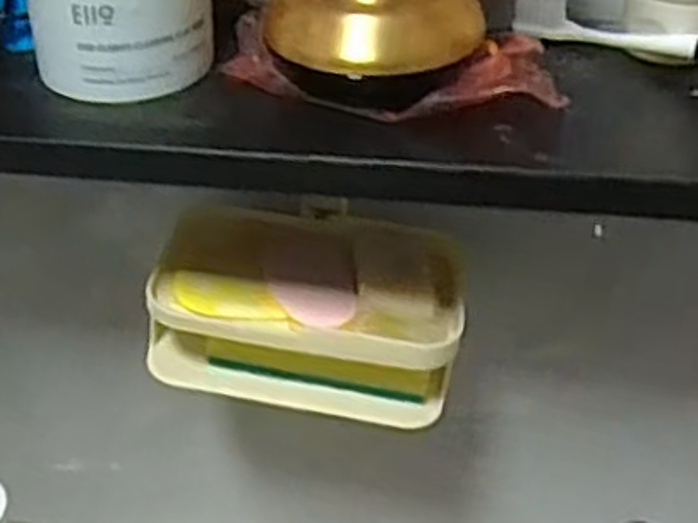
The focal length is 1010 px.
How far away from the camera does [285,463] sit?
624 millimetres

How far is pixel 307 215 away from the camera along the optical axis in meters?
0.491

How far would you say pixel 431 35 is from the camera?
1.193 ft

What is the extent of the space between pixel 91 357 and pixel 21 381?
0.045 meters

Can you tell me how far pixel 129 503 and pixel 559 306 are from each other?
299 mm

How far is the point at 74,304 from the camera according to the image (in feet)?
1.986

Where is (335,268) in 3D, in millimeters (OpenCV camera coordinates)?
(-8, 3, 458)

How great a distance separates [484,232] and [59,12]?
0.285 meters

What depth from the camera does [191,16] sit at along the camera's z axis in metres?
0.373

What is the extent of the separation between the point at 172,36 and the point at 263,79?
3.9 cm

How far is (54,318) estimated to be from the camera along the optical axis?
603 mm

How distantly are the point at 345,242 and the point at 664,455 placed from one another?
0.908ft

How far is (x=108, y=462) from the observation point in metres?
0.641

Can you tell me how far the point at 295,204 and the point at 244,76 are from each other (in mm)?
115

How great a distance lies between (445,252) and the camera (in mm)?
477

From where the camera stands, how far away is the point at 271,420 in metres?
0.602

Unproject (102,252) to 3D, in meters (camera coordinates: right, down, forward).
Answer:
(-0.151, -0.005, 0.602)

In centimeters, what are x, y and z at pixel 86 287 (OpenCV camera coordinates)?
(-16.1, 1.6, 60.5)
